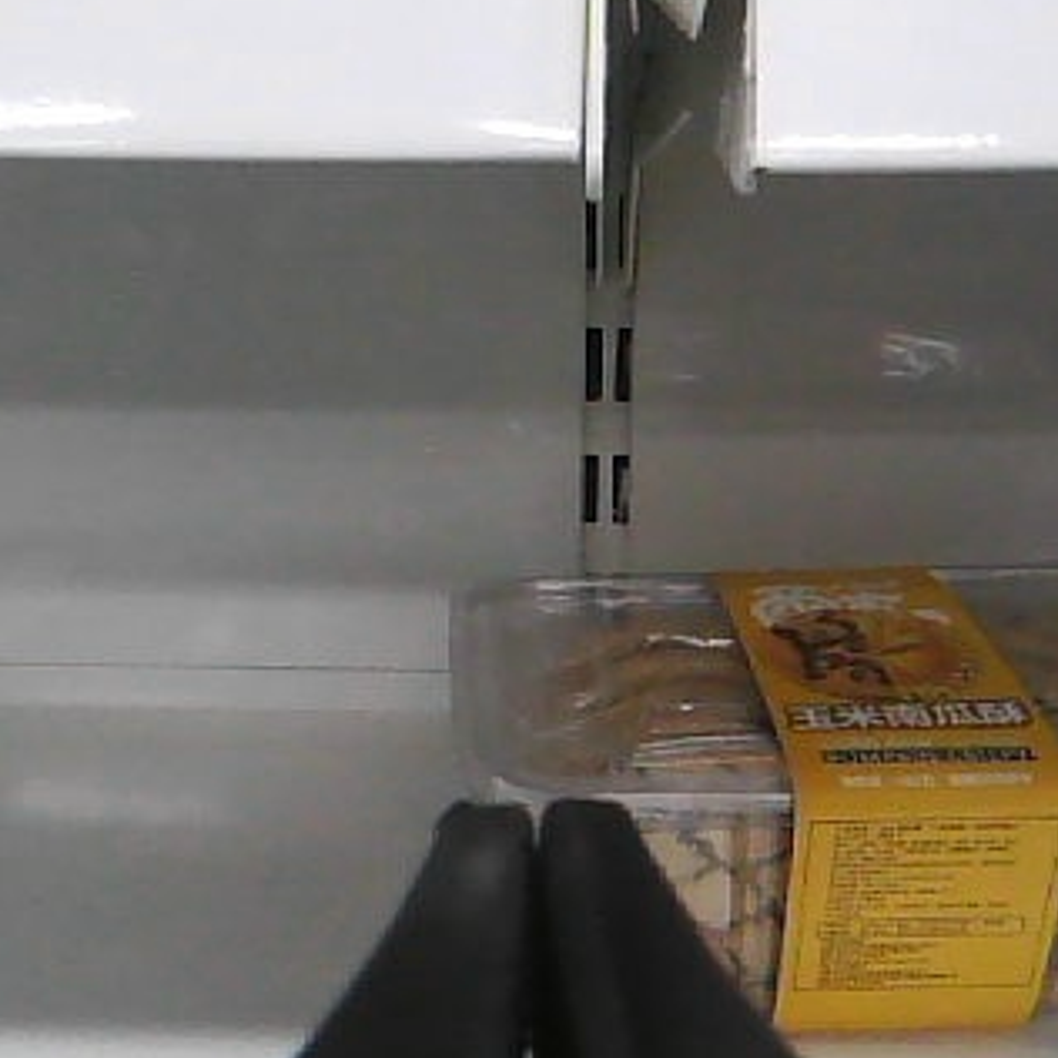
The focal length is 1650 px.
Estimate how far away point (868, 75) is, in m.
0.21
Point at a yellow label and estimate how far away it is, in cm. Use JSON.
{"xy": [902, 801], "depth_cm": 41.9}
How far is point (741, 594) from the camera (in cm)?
53.1
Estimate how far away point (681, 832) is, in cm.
43.0
